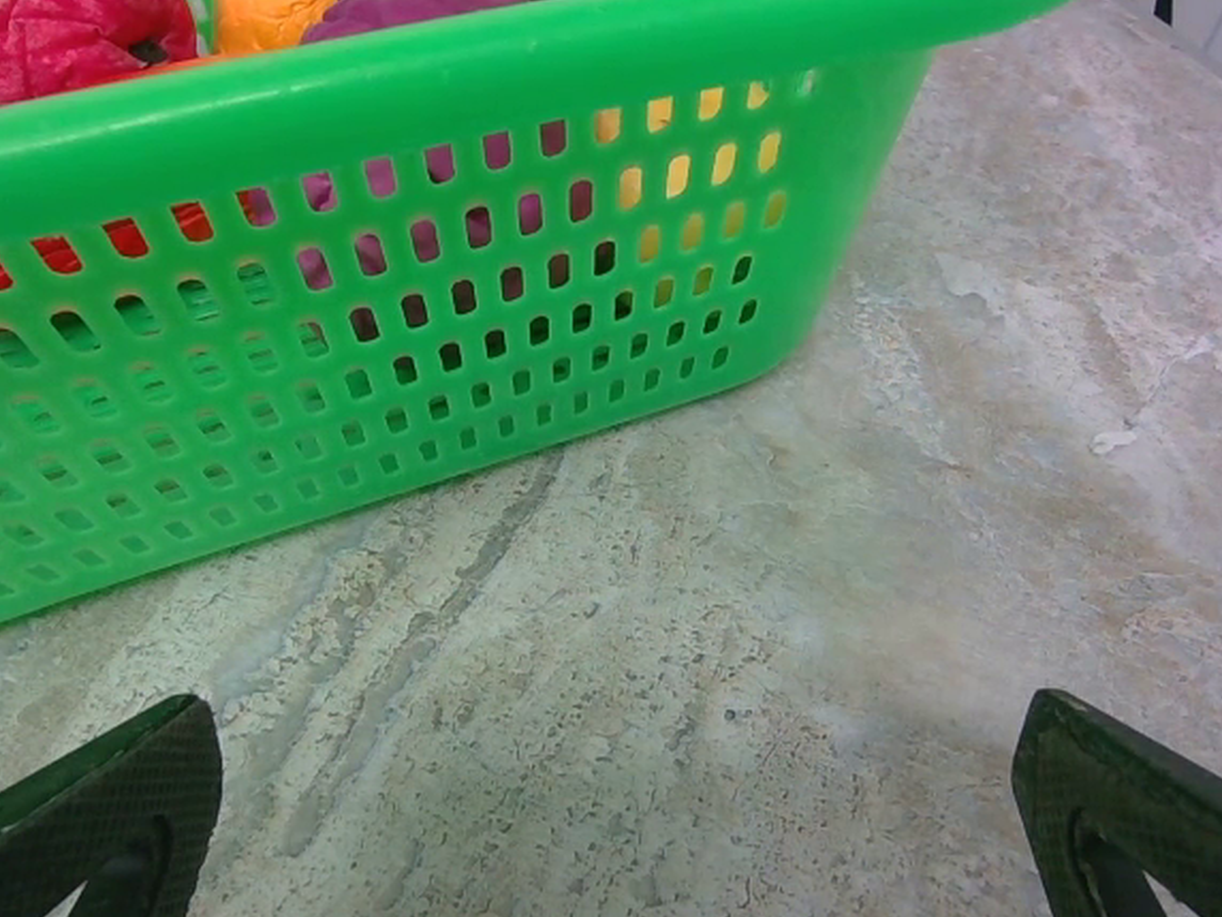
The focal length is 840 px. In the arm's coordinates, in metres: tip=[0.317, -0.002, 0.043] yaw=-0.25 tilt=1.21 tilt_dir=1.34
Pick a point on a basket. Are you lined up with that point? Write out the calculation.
Basket: pixel (586, 214)
Spot straight below the gripper: (628, 847)
Gap right in the image ≈ -0.003 m
Gap up in the image ≈ 0.066 m
Image right, in the arm's axes = (cos(yaw), sin(yaw)) = (cos(-0.25), sin(-0.25)) = (0.969, -0.247)
Image up, in the arm's axes = (-sin(yaw), cos(yaw)) = (0.247, 0.969)
Move = gap right × image right + gap up × image up = -0.003 × (0.969, -0.247) + 0.066 × (0.247, 0.969) = (0.013, 0.065) m
Goal = tip + move = (0.317, -0.002) + (0.013, 0.065) = (0.330, 0.063) m
Length of the move = √(0.013² + 0.065²) = 0.066 m
Lined up (within 0.02 m)? 0.066 ≥ 0.02, so no
